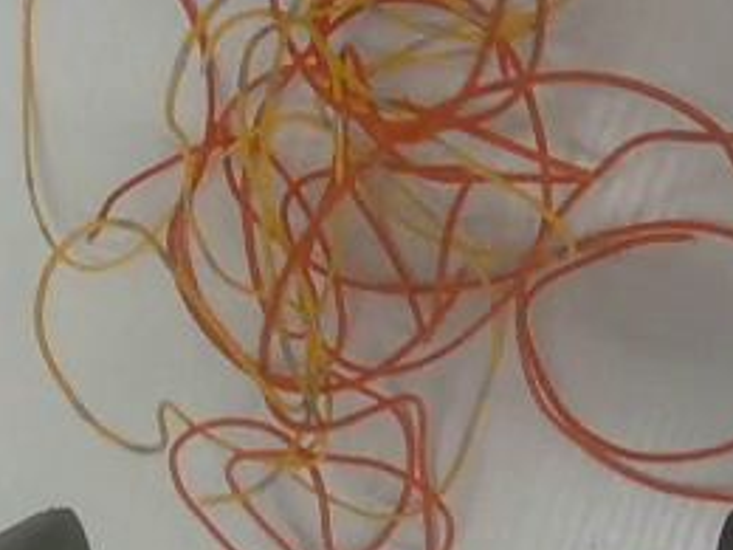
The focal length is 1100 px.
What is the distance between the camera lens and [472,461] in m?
0.262

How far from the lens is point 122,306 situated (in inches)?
11.23

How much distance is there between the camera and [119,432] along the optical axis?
290 millimetres

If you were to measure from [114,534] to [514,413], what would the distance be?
0.114 metres

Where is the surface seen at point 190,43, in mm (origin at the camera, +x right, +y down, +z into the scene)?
(-41, -54, 273)

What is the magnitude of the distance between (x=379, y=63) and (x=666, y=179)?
70 millimetres

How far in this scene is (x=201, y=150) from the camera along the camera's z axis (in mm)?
275

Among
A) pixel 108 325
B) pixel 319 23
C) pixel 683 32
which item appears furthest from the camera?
pixel 108 325

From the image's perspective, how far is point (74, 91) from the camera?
0.283 metres

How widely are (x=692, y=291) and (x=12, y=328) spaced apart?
17.2 centimetres

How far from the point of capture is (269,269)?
27.3 centimetres

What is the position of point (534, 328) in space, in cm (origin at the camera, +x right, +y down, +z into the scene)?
(3.9, 1.2, 25.5)

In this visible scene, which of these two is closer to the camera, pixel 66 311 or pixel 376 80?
pixel 376 80

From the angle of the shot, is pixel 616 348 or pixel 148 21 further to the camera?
pixel 148 21

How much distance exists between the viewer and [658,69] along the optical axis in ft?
0.797

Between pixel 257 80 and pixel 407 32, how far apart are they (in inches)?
1.47

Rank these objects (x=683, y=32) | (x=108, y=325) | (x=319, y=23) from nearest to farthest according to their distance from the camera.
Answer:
1. (x=683, y=32)
2. (x=319, y=23)
3. (x=108, y=325)

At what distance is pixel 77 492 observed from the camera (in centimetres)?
29.5

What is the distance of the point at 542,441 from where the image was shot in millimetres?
257

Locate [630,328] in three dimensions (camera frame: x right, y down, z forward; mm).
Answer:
(60, 12, 249)

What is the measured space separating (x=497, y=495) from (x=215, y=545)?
3.00 inches

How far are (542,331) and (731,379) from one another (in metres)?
0.043

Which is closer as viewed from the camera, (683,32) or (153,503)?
(683,32)
